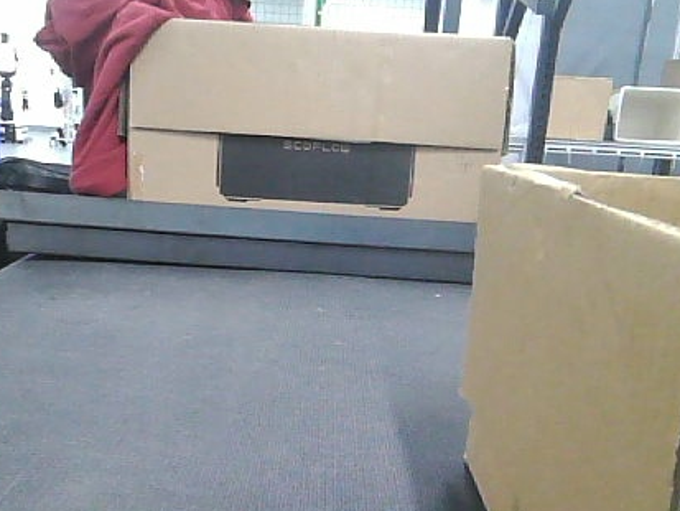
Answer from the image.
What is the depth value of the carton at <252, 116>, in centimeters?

Depth: 97.6 centimeters.

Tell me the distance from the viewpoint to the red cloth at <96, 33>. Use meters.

Its depth is about 1.003 meters.

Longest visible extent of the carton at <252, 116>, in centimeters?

It's 45.7 centimeters long.

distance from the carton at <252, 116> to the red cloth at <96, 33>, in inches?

Somewhere around 8.8 inches.

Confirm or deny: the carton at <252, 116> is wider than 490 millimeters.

no

